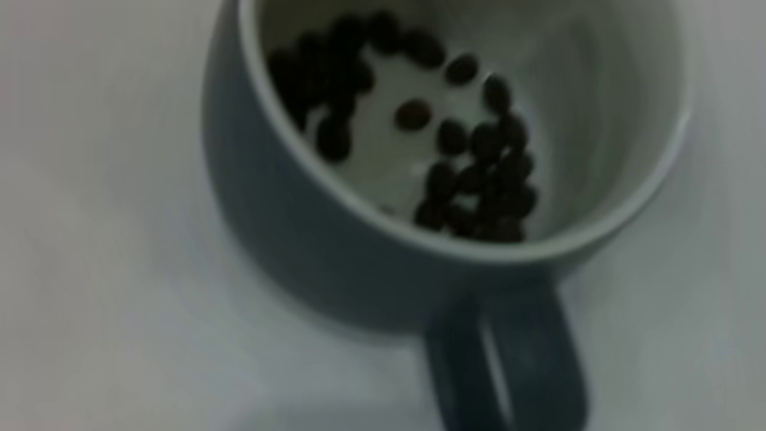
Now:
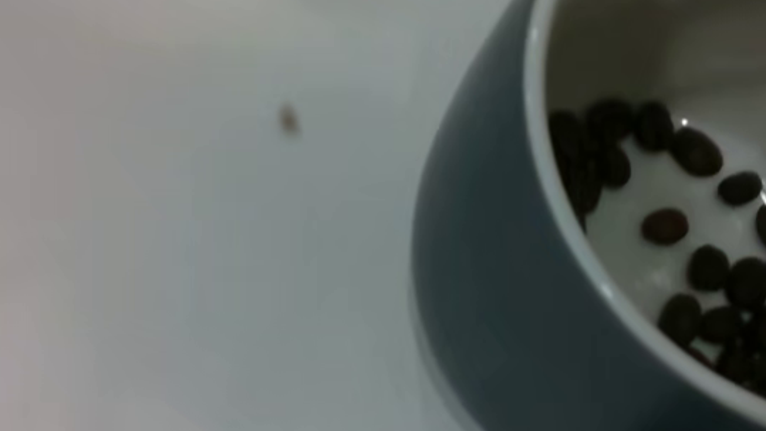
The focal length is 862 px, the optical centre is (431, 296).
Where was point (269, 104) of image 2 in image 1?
out of view
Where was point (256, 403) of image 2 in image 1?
[78, 38]
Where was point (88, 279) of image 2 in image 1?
out of view
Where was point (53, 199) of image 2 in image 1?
out of view
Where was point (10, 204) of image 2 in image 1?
out of view
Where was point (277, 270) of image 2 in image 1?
out of view
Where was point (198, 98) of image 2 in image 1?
out of view
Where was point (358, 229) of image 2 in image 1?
out of view
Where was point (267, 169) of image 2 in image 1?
out of view
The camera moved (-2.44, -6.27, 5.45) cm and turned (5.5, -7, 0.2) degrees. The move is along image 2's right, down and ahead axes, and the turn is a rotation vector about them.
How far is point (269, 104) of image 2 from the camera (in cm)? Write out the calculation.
In image 1: out of view, so can't triangulate
Depth by eye ≈ 18.4 cm
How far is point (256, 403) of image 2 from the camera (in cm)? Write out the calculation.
In image 1: (78, 38)
Lens distortion: small
Without the rotation = (78, 38) rotated by (-5.5, 7, -0.2) degrees = (202, 135)
Disparity in y = 135 - 403 = -268 px
Pixels from centre = 135 - 296 = -161 px
Depth = (focal length · move down - pixels from centre · move ahead) / disparity = (862 · (-6.27) - (-161) · 5.45) / (-268) = (-5404.74 - (-877.45)) / (-268) = -4527.29 / (-268) = 16.9 cm
